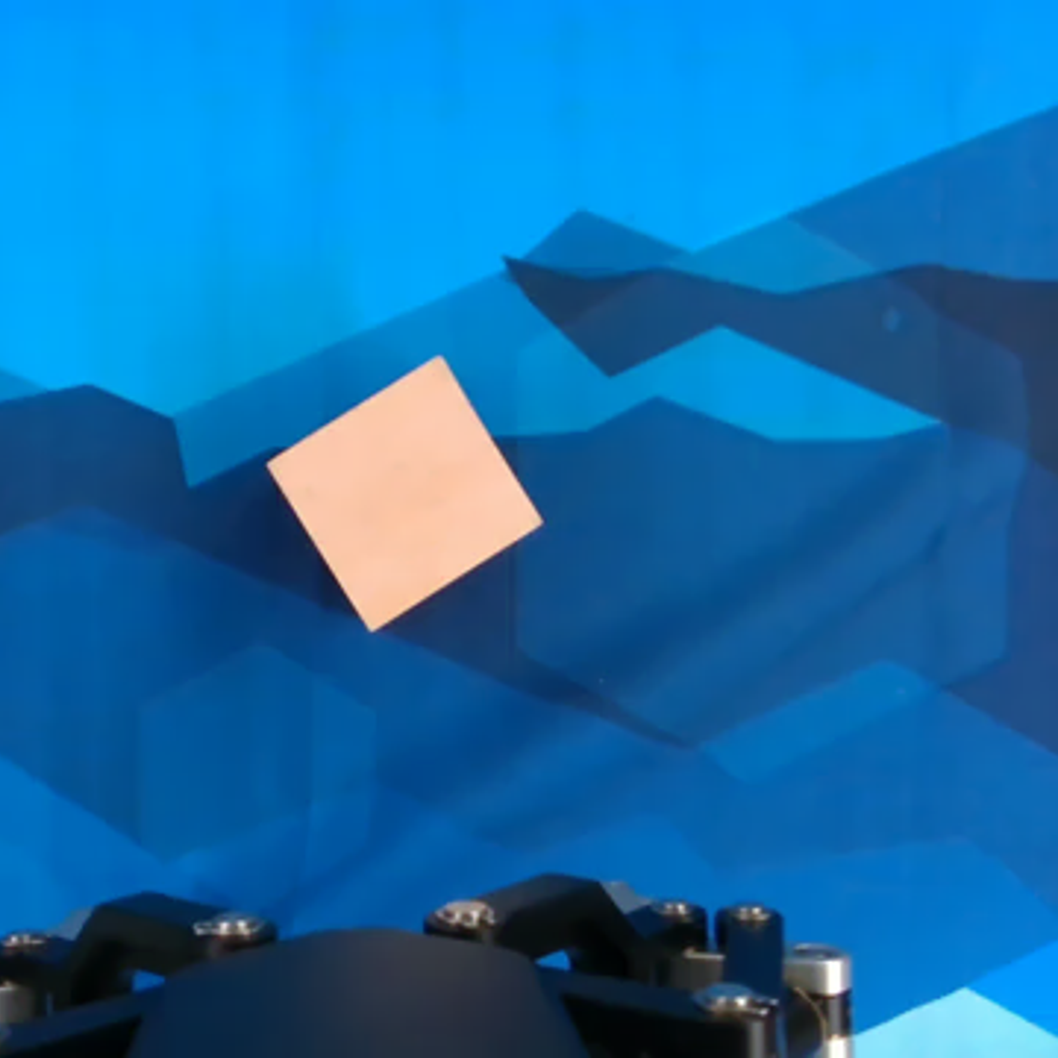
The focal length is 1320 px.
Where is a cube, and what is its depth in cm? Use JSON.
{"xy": [401, 486], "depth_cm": 38.9}
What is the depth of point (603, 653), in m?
0.450
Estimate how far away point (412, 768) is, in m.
0.448
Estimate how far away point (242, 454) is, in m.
0.446
